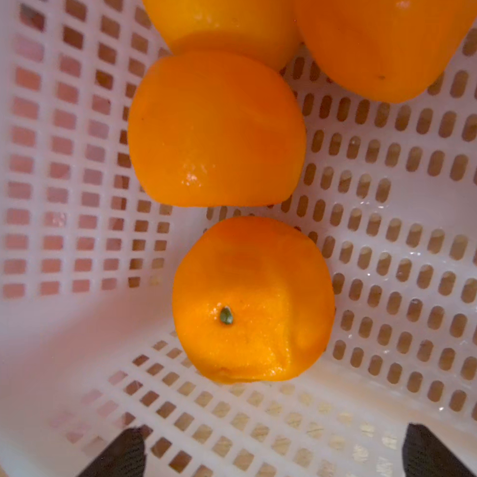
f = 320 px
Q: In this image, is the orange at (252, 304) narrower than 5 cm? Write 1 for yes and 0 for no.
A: 0
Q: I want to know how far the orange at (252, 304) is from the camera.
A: 12.9 cm
